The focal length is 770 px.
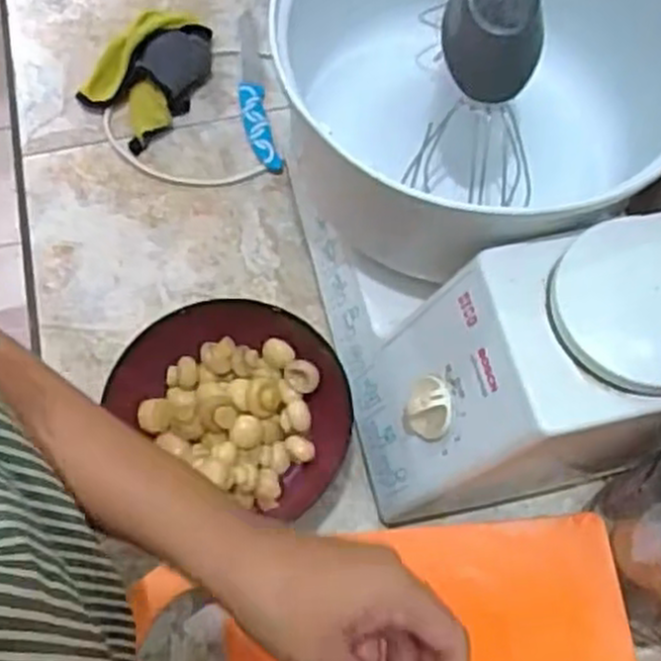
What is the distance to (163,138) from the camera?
2.251ft

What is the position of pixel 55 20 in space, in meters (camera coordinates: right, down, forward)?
(-0.263, -0.296, 0.736)

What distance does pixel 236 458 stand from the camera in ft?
1.769

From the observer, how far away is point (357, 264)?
0.563m

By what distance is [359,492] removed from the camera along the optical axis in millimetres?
573

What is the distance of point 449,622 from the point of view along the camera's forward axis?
14.95 inches

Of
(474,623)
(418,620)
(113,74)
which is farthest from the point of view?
(113,74)

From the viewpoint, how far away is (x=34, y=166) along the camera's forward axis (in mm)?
676

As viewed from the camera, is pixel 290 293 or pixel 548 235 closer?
pixel 548 235

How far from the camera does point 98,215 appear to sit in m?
0.658

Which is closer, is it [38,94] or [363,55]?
[363,55]

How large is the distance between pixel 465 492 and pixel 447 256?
154 mm

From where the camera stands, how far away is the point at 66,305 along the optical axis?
623 mm

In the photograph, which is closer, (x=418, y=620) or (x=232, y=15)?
(x=418, y=620)

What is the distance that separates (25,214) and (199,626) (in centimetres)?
37.5

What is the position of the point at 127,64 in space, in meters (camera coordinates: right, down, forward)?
(-0.184, -0.239, 0.695)

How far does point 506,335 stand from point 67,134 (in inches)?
17.95

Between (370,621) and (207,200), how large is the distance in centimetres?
40.9

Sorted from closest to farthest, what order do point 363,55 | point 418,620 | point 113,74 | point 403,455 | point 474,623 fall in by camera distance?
point 418,620 < point 474,623 < point 403,455 < point 363,55 < point 113,74

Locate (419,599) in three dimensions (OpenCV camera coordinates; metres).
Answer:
(0.043, 0.132, 0.377)

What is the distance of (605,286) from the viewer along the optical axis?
41.7 centimetres

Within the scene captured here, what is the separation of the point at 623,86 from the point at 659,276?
18.1cm

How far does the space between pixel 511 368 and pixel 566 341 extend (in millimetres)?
33
